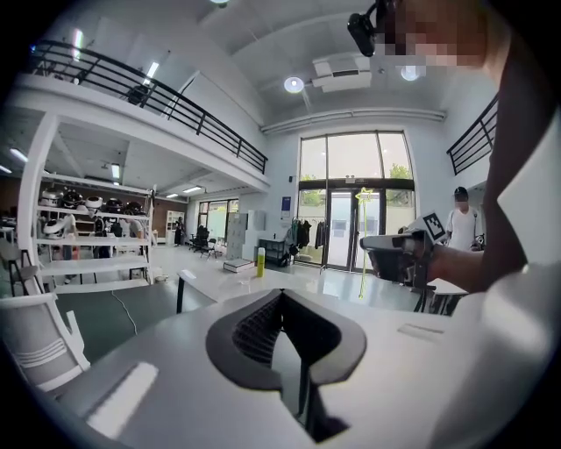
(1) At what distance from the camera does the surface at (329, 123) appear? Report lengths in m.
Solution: 3.652 m
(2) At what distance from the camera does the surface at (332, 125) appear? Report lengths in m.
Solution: 3.597 m
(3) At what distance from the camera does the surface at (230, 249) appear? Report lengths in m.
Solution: 4.612 m
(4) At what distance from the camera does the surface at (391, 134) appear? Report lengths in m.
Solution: 3.023 m
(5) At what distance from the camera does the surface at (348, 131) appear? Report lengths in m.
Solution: 3.655 m
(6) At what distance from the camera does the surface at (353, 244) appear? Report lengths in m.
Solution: 3.514 m
